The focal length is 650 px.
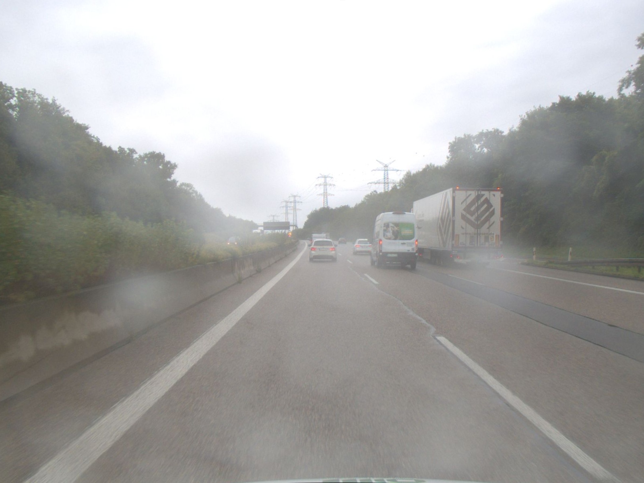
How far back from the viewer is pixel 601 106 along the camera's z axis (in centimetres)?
6148

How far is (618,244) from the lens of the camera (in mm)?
51702

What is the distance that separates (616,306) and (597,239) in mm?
42612

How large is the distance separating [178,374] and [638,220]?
48722 millimetres

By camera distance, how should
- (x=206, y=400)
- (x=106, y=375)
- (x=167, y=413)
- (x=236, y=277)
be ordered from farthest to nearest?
(x=236, y=277)
(x=106, y=375)
(x=206, y=400)
(x=167, y=413)

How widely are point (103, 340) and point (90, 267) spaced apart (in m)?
1.01

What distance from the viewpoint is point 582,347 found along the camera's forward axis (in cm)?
925

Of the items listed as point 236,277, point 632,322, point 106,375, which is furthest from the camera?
point 236,277

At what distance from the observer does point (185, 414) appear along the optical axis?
18.8ft

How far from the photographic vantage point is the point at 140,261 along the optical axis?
422 inches

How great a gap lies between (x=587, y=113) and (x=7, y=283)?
62.2 meters

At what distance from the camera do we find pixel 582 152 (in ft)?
195

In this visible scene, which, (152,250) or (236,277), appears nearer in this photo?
(152,250)

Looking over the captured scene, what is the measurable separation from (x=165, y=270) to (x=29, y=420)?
7.68m

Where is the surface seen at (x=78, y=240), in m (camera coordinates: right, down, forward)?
(-2.93, -0.01, 7.91)

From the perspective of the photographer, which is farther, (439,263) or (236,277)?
(439,263)

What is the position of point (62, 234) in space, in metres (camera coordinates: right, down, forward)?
(-2.95, -0.08, 7.48)

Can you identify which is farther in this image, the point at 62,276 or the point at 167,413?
the point at 62,276

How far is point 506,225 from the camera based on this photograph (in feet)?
104

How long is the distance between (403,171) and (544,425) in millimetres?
26912

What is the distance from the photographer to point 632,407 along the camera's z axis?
596cm

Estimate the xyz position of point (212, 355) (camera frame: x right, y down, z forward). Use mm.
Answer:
(-1442, 1436, 8627)

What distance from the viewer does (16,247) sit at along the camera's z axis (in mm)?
6318
